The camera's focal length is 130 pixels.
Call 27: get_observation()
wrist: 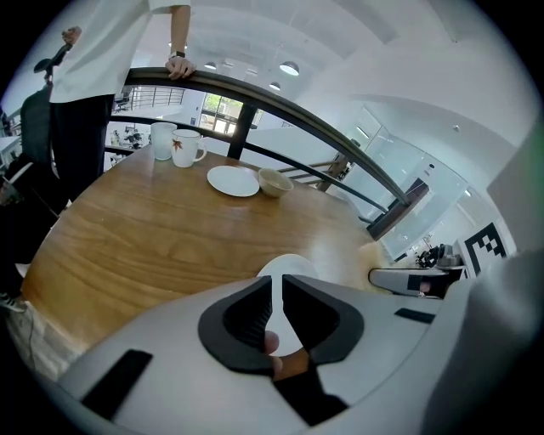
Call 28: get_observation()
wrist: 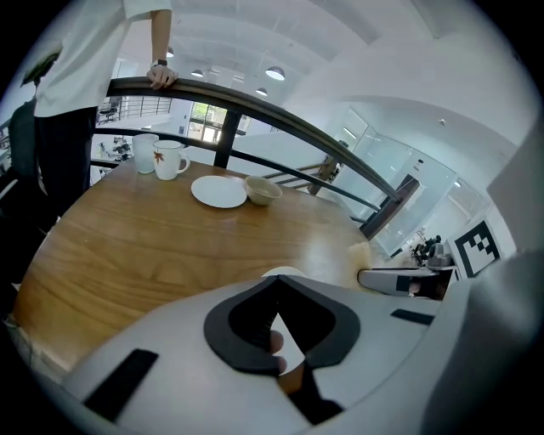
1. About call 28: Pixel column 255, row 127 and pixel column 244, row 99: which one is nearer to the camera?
Pixel column 244, row 99.
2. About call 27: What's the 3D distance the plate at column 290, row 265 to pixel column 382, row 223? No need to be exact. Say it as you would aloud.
Fifty-two inches.
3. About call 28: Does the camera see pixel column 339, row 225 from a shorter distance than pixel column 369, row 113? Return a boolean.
True
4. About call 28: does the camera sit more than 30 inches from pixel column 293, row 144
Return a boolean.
True
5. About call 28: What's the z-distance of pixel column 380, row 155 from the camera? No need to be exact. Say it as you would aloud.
One hundred five inches.
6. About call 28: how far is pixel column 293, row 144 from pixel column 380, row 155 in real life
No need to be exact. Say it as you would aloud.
One hundred ten inches.
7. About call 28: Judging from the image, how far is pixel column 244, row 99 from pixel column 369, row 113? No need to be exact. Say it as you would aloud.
One hundred forty-eight inches.
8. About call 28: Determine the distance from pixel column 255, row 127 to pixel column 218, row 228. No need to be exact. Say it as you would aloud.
One hundred forty-five inches.
